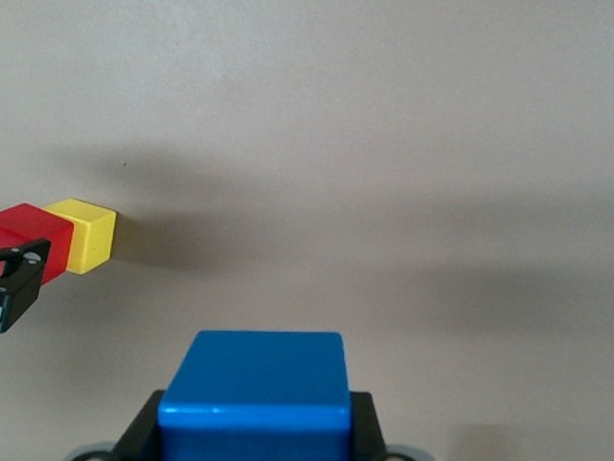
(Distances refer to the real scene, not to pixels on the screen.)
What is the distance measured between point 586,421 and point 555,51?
1.104ft

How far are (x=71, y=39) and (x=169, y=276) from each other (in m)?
0.23

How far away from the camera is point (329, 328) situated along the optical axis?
49.2 centimetres

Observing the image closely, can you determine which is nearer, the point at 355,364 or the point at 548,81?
the point at 548,81

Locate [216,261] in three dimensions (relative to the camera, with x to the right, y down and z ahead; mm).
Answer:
(-84, 29, 487)

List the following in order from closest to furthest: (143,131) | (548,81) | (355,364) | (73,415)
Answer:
(548,81)
(143,131)
(355,364)
(73,415)

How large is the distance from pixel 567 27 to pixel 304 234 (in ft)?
0.90

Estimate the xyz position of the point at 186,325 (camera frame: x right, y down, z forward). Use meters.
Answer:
(-0.118, 0.093, 0.506)

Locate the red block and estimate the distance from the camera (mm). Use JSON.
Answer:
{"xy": [19, 230], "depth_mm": 374}

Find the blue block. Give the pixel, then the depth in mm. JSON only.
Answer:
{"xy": [255, 425], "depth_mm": 128}

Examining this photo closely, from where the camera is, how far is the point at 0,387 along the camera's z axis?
544mm

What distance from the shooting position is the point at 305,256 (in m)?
0.48

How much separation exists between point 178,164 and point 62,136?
112 millimetres

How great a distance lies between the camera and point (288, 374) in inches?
5.66

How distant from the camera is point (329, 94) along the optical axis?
1.452 ft

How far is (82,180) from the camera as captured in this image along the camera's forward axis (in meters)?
0.48

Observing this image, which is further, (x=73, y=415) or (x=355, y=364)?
(x=73, y=415)

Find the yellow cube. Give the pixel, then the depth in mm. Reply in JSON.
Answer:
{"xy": [88, 238], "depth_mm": 435}

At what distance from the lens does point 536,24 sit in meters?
0.41

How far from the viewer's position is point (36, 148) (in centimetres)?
47.9
